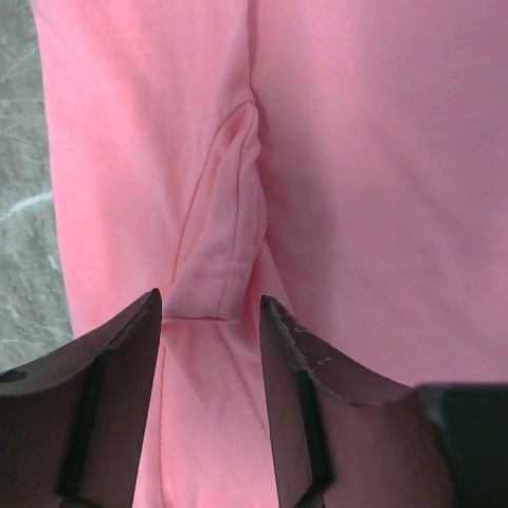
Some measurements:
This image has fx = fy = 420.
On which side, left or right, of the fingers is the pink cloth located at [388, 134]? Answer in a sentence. I'd say right.
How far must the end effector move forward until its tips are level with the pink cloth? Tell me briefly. 43 mm more.
